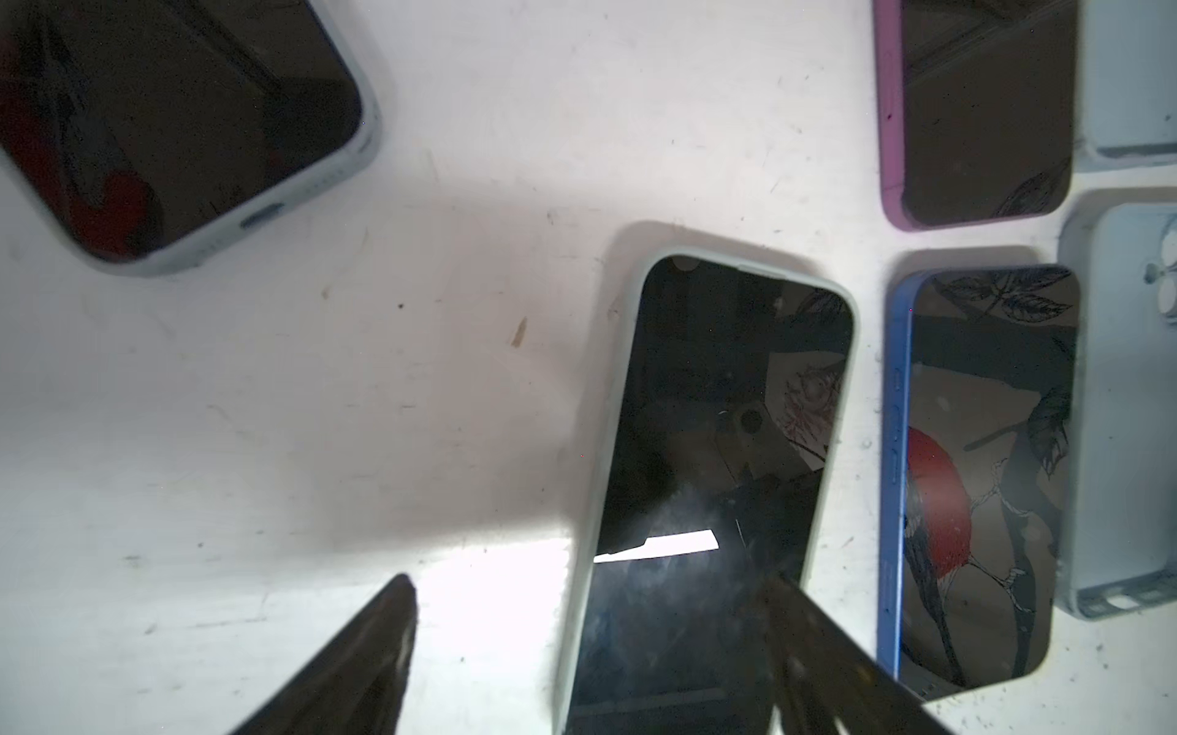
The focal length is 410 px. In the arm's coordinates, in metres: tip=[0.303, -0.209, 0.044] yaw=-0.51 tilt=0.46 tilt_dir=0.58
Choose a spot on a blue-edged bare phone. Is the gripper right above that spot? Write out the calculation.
Blue-edged bare phone: at (978, 369)
Spot straight below the gripper: (563, 529)
Offset right in the image ≈ 0.142 m
Offset up in the image ≈ 0.044 m
Image right, in the arm's axes = (cos(yaw), sin(yaw)) = (cos(-0.51), sin(-0.51)) = (0.873, -0.488)
Image up, in the arm's axes = (-sin(yaw), cos(yaw)) = (0.488, 0.873)
Move = offset right × image right + offset up × image up = 0.142 × (0.873, -0.488) + 0.044 × (0.488, 0.873) = (0.145, -0.031) m
Target = tip + move = (0.303, -0.209) + (0.145, -0.031) = (0.448, -0.240) m
Distance to move = √(0.145² + (-0.031)²) = 0.148 m
Lined up (within 0.02 m)? 0.148 ≥ 0.02, so no
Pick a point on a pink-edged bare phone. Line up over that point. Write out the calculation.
Pink-edged bare phone: at (975, 59)
Spot straight below the gripper: (563, 529)
Offset right in the image ≈ 0.132 m
Offset up in the image ≈ 0.137 m
Image right, in the arm's axes = (cos(yaw), sin(yaw)) = (cos(-0.51), sin(-0.51)) = (0.873, -0.488)
Image up, in the arm's axes = (-sin(yaw), cos(yaw)) = (0.488, 0.873)
Move = offset right × image right + offset up × image up = 0.132 × (0.873, -0.488) + 0.137 × (0.488, 0.873) = (0.182, 0.055) m
Target = tip + move = (0.303, -0.209) + (0.182, 0.055) = (0.485, -0.154) m
Distance to move = √(0.182² + 0.055²) = 0.190 m
Lined up to begin with (within 0.02 m)? 0.190 ≥ 0.02, so no
